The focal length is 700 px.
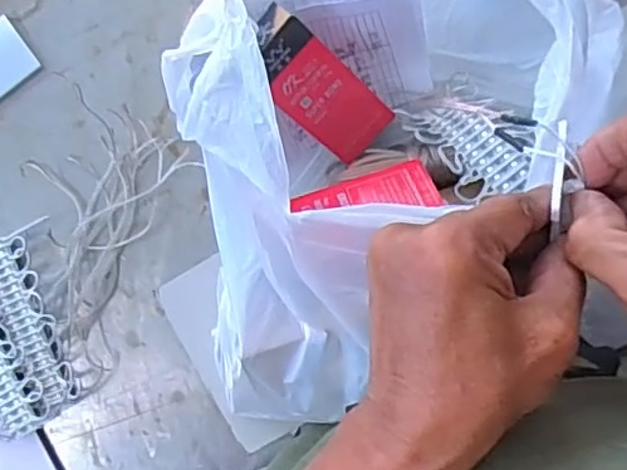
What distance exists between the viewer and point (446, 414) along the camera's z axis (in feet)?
0.87

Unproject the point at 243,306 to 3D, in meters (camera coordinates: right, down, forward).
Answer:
(-0.043, 0.043, 0.423)

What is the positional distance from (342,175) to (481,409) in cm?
25.4

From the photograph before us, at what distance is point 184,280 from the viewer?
51.0cm

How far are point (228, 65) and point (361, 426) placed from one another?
0.17m

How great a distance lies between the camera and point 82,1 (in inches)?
20.64

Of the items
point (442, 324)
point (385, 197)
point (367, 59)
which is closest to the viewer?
point (442, 324)

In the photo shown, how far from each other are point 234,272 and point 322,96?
12.7 centimetres

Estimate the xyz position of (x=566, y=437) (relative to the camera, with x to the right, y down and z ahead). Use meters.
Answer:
(0.103, 0.084, 0.300)

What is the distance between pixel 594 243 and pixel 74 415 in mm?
388

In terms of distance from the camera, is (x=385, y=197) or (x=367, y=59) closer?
(x=385, y=197)

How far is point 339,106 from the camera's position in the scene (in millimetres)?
461

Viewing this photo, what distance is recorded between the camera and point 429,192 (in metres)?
0.43

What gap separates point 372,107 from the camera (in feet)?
1.54

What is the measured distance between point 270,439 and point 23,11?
37.7 cm

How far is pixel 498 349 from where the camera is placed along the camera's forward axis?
26.5 cm

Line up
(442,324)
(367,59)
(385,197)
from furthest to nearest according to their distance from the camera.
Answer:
(367,59) → (385,197) → (442,324)

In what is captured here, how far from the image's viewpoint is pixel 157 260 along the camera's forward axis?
52.0 centimetres

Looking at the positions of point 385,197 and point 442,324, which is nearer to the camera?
point 442,324

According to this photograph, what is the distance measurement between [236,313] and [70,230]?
169 mm

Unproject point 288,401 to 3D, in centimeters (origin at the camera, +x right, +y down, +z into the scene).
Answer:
(-1.6, 10.2, 42.7)

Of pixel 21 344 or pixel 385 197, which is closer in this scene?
pixel 385 197

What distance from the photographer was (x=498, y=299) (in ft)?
0.87
